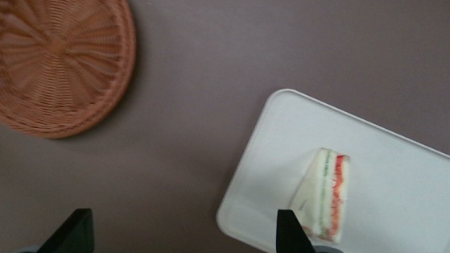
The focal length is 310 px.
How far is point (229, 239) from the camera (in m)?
0.534
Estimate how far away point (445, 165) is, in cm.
48.8
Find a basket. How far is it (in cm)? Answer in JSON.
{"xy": [47, 40], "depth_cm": 52.2}
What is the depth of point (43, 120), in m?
0.515
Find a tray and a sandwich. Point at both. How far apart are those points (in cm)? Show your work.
Tray: pixel (402, 173), depth ≈ 49.4 cm
Sandwich: pixel (326, 193), depth ≈ 50.1 cm
Difference in the image plane ≈ 12.3 cm
Depth difference = 50.1 - 49.4 = 0.7 cm
Total distance = √(difference in the image plane² + depth difference²) = √(12.3² + 0.7²) = 12.3 cm
